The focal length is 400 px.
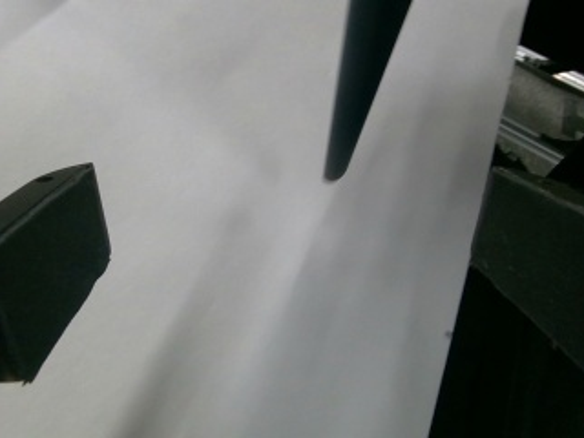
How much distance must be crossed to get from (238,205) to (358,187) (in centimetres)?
6.5

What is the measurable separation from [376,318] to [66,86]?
18.8cm

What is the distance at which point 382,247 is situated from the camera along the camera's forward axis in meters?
0.197

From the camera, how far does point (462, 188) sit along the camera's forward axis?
227 mm

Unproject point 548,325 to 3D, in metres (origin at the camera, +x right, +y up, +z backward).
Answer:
(0.046, -0.019, -0.073)

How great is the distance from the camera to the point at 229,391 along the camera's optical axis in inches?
5.93

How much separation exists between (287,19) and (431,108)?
0.357 feet

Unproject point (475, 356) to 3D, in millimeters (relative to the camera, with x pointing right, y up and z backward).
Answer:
(101, -76, -225)

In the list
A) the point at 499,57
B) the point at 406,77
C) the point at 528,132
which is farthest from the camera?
the point at 528,132

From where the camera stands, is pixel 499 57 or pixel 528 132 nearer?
pixel 499 57

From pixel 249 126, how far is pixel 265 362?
118mm

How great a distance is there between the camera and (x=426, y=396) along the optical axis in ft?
0.558

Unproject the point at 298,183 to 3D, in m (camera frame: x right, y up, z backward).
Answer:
(0.003, 0.018, -0.200)

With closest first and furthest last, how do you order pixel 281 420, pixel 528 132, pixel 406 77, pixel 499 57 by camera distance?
pixel 281 420, pixel 406 77, pixel 499 57, pixel 528 132

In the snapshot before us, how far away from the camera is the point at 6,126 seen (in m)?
0.173

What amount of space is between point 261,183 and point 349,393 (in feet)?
0.334

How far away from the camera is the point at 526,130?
1.184 metres

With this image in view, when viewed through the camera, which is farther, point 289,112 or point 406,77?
point 406,77

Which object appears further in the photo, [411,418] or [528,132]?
[528,132]

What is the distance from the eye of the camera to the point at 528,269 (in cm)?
7.6

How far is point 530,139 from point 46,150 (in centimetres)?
127.9

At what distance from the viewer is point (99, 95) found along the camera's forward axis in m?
0.194

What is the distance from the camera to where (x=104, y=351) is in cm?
14.4
